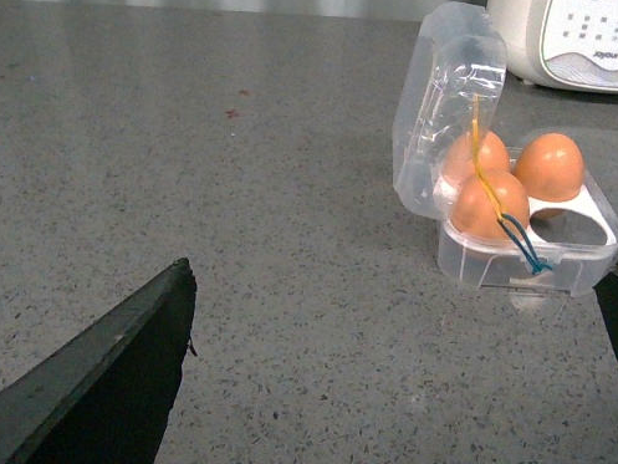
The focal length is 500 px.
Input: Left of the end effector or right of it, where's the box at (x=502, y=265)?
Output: For the box at (x=502, y=265), it's right.
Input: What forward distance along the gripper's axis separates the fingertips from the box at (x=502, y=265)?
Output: I'd say 4.9 in.
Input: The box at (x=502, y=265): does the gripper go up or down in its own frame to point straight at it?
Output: It's down in the gripper's frame.
